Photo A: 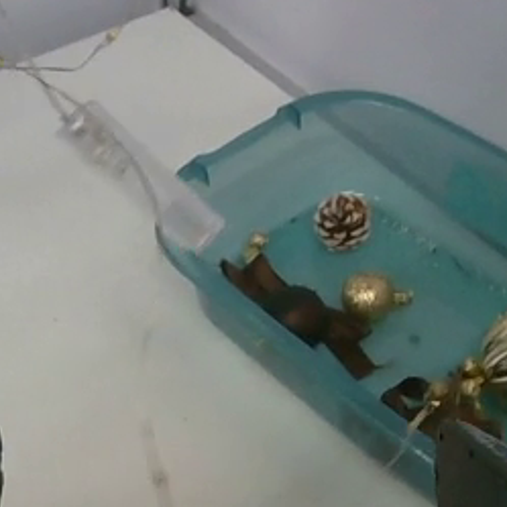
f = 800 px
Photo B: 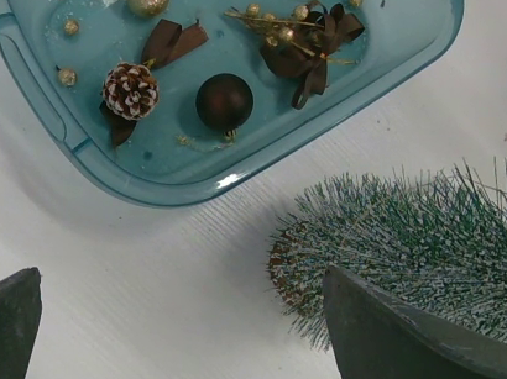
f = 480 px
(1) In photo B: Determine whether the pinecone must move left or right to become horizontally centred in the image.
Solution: right
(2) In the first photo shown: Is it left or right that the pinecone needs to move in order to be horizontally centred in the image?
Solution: left
